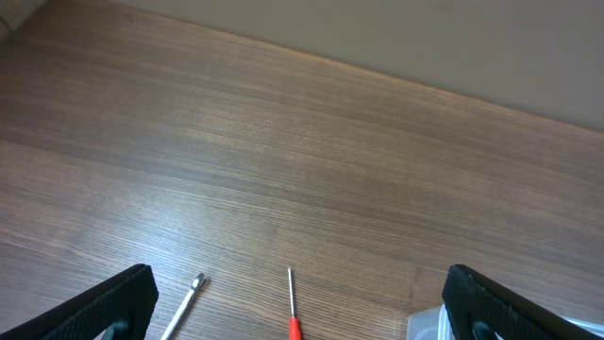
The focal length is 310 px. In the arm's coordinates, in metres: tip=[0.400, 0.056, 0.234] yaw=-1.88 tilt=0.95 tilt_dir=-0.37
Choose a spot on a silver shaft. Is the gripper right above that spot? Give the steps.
Silver shaft: pixel (200, 280)
Spot straight below the gripper: (282, 316)
Gap right in the image: about -0.087 m
Gap up in the image: about 0.034 m
Image right, in the arm's axes = (cos(yaw), sin(yaw)) = (cos(-1.88), sin(-1.88)) = (-0.304, -0.953)
Image up, in the arm's axes = (-sin(yaw), cos(yaw)) = (0.953, -0.304)
Move = gap right * image right + gap up * image up = -0.087 * (-0.304, -0.953) + 0.034 * (0.953, -0.304) = (0.059, 0.073) m
New position = tip + move = (0.400, 0.056) + (0.059, 0.073) = (0.459, 0.129) m
Distance to move = sqrt(0.059^2 + 0.073^2) = 0.094 m
Lined up (within 0.02 m)? 0.094 >= 0.02, so no
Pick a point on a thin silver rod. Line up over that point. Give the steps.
Thin silver rod: pixel (290, 274)
Spot straight below the gripper: (282, 316)
Gap right in the image: about 0.007 m
Gap up in the image: about 0.042 m
Image right, in the arm's axes = (cos(yaw), sin(yaw)) = (cos(-1.88), sin(-1.88)) = (-0.304, -0.953)
Image up, in the arm's axes = (-sin(yaw), cos(yaw)) = (0.953, -0.304)
Move = gap right * image right + gap up * image up = 0.007 * (-0.304, -0.953) + 0.042 * (0.953, -0.304) = (0.038, -0.019) m
New position = tip + move = (0.400, 0.056) + (0.038, -0.019) = (0.438, 0.037) m
Distance to move = sqrt(0.038^2 + (-0.019)^2) = 0.042 m
Already lined up (within 0.02 m)? 0.042 >= 0.02, so no
